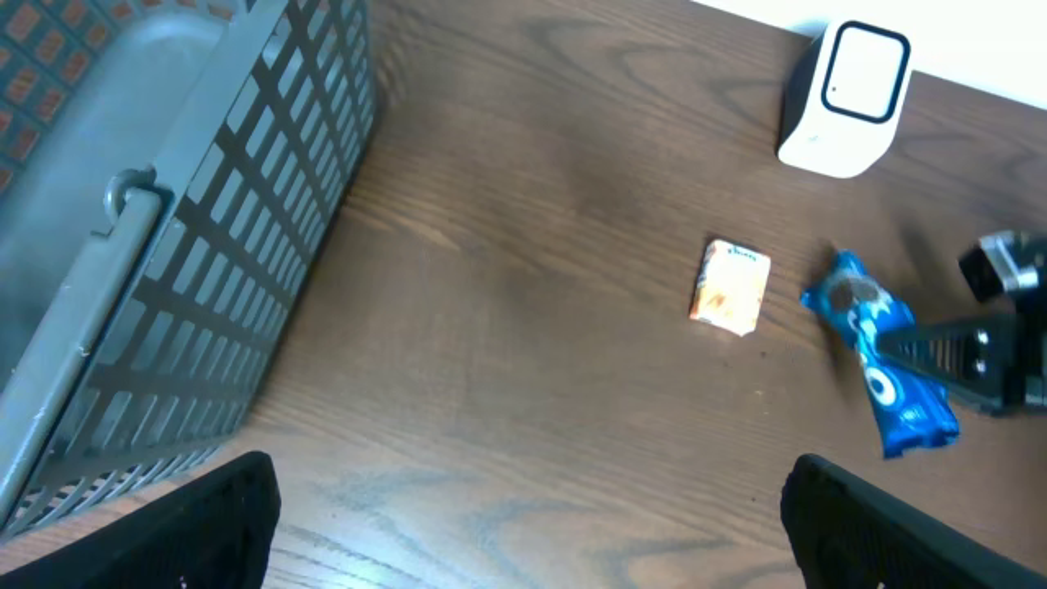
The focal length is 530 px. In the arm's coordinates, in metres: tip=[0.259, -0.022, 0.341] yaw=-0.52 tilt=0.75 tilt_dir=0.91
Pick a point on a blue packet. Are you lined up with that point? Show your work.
Blue packet: pixel (918, 424)
Spot straight below the gripper: (465, 456)
Error right in the picture ~ 0.332 m
Error up in the picture ~ 0.025 m
Picture right, in the arm's axes = (cos(yaw), sin(yaw)) = (cos(-0.52), sin(-0.52)) = (0.868, -0.497)
Picture up, in the arm's axes = (-sin(yaw), cos(yaw)) = (0.497, 0.868)
Move = error right * picture right + error up * picture up = 0.332 * (0.868, -0.497) + 0.025 * (0.497, 0.868) = (0.301, -0.143) m
Target = tip + move = (0.259, -0.022) + (0.301, -0.143) = (0.560, -0.165) m
Length of the move = sqrt(0.301**2 + (-0.143)**2) = 0.333 m
Lined up (within 0.02 m)? 0.333 >= 0.02, so no
